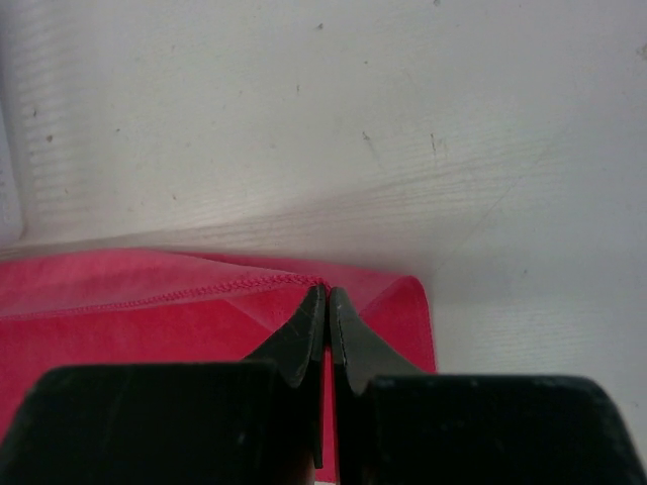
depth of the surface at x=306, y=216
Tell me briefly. Somewhere near 27.4cm.
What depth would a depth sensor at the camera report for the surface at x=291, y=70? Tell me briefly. Around 26.9cm.
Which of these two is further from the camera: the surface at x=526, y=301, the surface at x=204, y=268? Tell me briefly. The surface at x=204, y=268.
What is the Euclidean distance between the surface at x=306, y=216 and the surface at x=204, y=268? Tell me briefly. ~9.0cm
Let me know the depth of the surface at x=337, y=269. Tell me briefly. Maybe 27.0cm.
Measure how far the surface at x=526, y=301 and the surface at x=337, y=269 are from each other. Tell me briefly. Just about 12.0cm.
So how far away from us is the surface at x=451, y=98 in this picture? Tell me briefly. Roughly 24.3cm from the viewpoint.
